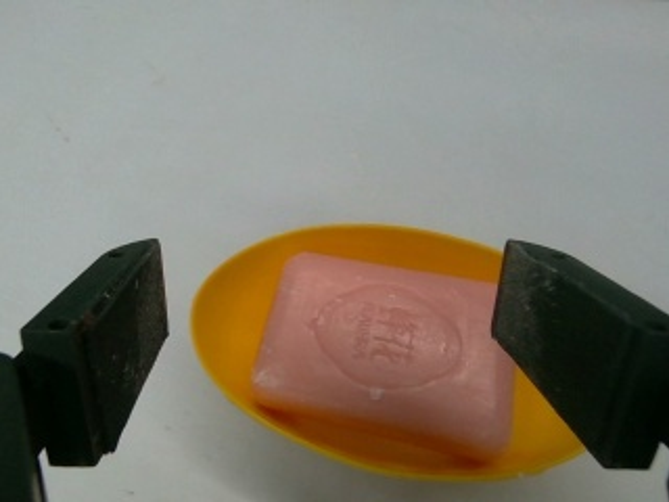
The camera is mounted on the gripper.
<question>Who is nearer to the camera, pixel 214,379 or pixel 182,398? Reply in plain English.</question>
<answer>Pixel 214,379 is nearer.</answer>
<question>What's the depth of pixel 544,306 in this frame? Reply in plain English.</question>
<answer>Close to 8.8 cm.</answer>
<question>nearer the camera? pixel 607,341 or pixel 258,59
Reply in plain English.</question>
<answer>Pretty sure it's pixel 607,341.</answer>
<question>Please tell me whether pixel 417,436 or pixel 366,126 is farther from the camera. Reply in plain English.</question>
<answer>It would be pixel 366,126.</answer>
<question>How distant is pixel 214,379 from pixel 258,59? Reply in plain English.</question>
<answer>roughly 22.4 cm</answer>
